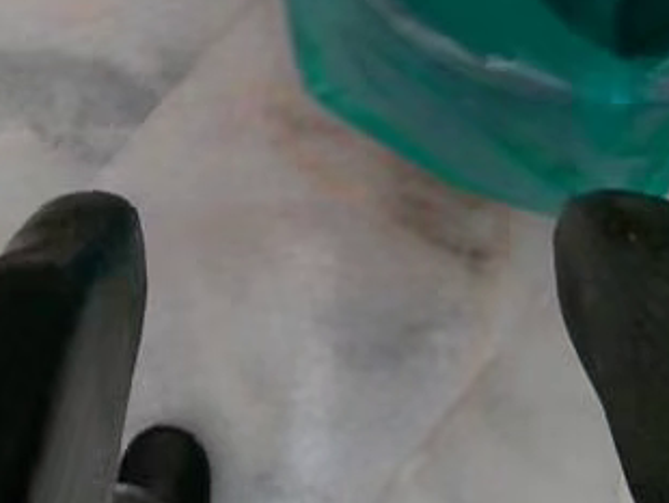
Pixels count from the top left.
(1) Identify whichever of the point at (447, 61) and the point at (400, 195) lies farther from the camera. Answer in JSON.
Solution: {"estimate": "point at (400, 195)"}
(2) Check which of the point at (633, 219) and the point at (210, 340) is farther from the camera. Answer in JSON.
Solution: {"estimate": "point at (210, 340)"}
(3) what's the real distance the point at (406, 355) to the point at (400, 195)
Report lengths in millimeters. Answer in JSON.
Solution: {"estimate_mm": 118}
